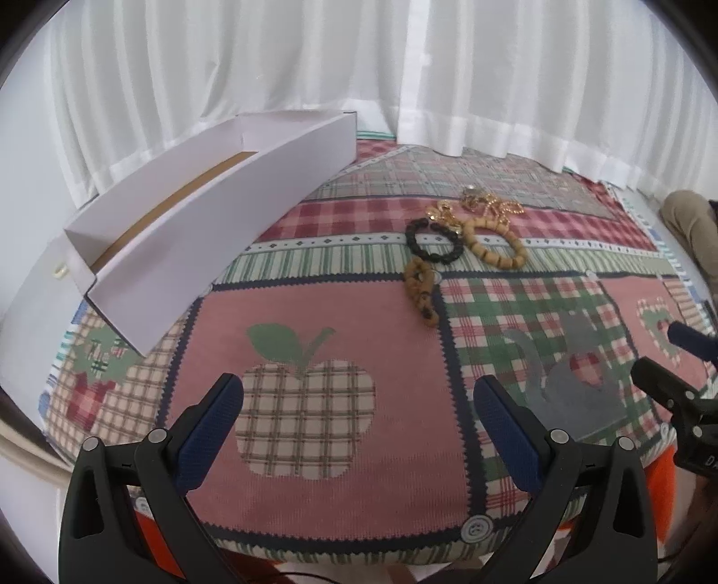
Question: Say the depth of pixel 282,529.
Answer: about 5.1 inches

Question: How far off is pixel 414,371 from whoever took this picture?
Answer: about 8.3 inches

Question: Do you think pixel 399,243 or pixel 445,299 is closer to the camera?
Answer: pixel 445,299

